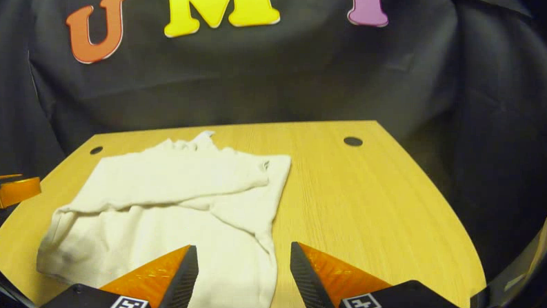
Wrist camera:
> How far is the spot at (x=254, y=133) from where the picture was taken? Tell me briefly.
About 69 centimeters from the camera.
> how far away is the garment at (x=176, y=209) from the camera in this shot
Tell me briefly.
Roughly 39 centimeters.
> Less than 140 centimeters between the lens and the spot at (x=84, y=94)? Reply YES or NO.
YES
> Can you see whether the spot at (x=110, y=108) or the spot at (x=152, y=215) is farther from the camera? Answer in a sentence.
It's the spot at (x=110, y=108).
